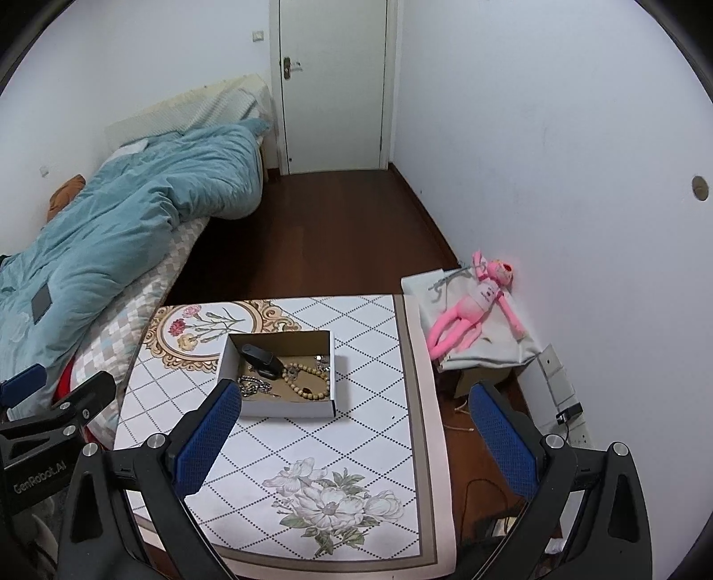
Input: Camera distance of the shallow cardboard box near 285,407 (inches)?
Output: Approximately 14.3 inches.
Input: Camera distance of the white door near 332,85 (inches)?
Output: Approximately 62.5 inches.
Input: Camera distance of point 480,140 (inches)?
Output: Approximately 33.3 inches.
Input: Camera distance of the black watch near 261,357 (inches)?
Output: Approximately 16.3 inches.
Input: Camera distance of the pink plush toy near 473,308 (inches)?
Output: Approximately 32.8 inches.
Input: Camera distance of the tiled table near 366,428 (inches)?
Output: Approximately 15.4 inches.
